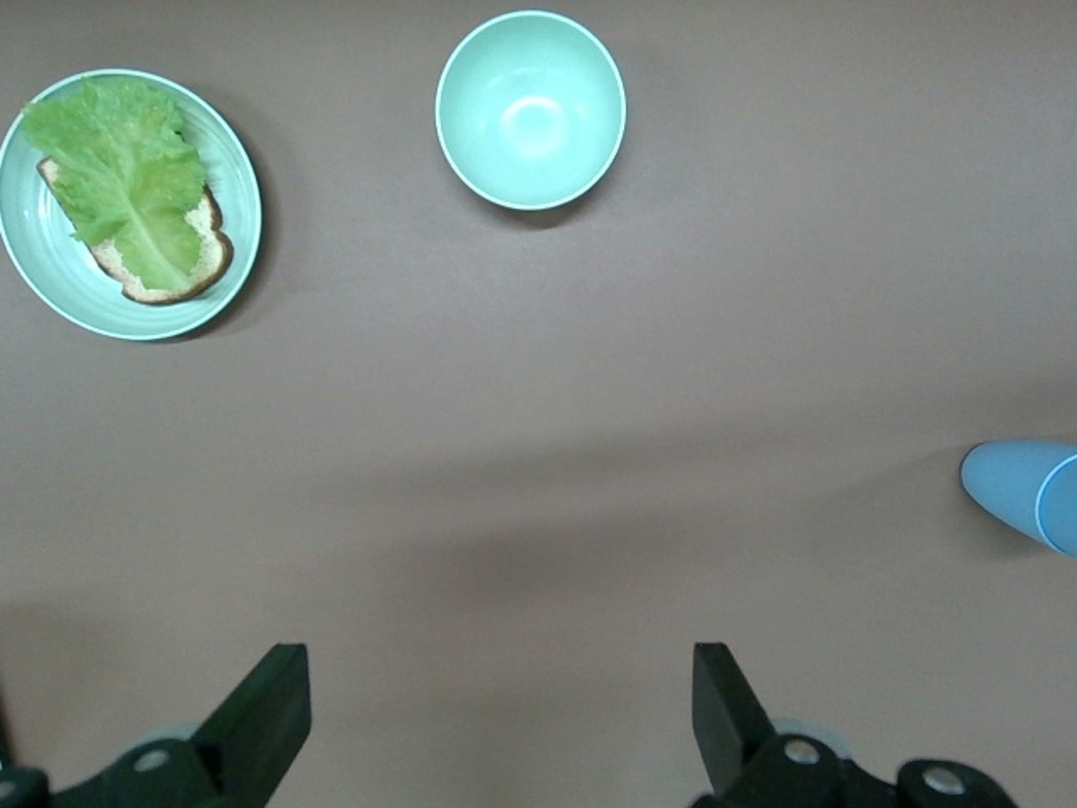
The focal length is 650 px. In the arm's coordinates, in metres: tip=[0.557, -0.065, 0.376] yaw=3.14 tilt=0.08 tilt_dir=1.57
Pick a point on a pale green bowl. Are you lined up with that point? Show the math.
Pale green bowl: at (529, 110)
Going straight down, the gripper lands at: (531, 410)
Error right in the image ≈ 0.005 m
Error up in the image ≈ 0.235 m
Image right, in the arm's axes = (cos(yaw), sin(yaw)) = (cos(3.14), sin(3.14)) = (-1.000, 0.002)
Image up, in the arm's axes = (-sin(yaw), cos(yaw)) = (-0.002, -1.000)
Move = error right × image right + error up × image up = 0.005 × (-1.000, 0.002) + 0.235 × (-0.002, -1.000) = (-0.005, -0.235) m
New position = tip + move = (0.557, -0.065) + (-0.005, -0.235) = (0.552, -0.300) m
Length of the move = √((-0.005)² + (-0.235)²) = 0.235 m
Lined up (within 0.02 m)? 0.235 ≥ 0.02, so no
